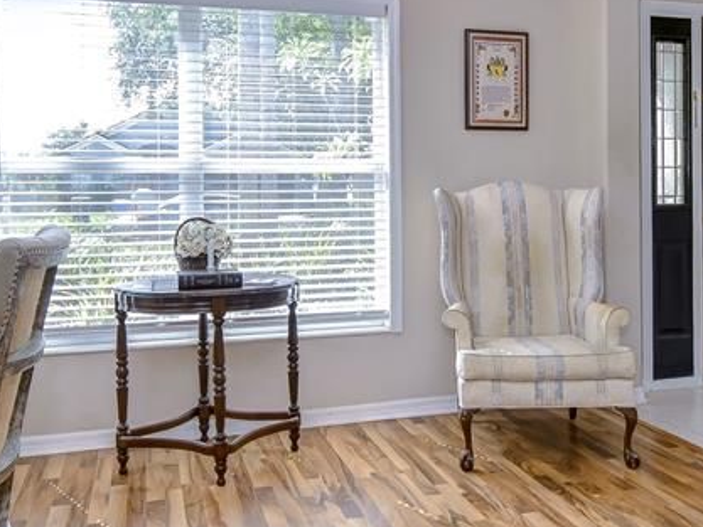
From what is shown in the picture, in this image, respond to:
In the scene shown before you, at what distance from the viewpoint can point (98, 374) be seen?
140 inches

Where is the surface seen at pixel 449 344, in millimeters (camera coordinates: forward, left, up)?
(4020, -493, -383)

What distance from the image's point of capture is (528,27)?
3.88 meters

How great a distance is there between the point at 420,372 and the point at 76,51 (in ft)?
7.23

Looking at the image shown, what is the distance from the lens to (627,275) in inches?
158

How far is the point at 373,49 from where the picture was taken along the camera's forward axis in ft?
12.2

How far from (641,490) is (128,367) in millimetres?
2150

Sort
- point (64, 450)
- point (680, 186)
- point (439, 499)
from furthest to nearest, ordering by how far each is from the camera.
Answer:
1. point (680, 186)
2. point (64, 450)
3. point (439, 499)

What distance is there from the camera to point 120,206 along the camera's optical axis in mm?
3493

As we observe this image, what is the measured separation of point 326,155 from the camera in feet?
12.2

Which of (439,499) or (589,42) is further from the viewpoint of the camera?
(589,42)

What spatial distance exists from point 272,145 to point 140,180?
0.61 meters

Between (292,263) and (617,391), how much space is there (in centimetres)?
153

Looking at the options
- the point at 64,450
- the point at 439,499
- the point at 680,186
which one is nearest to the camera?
the point at 439,499

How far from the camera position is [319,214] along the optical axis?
3.76 meters

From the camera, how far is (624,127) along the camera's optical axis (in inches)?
155

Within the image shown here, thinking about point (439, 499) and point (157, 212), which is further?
point (157, 212)

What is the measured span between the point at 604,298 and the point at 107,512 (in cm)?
226

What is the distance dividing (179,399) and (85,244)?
2.66 ft

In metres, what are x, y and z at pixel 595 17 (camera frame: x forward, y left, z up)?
(3.94, -1.27, 1.29)

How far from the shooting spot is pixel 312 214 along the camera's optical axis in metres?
3.76

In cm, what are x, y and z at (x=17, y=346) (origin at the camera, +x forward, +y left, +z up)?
(131, 54, -13)

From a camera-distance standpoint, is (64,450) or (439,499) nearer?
(439,499)
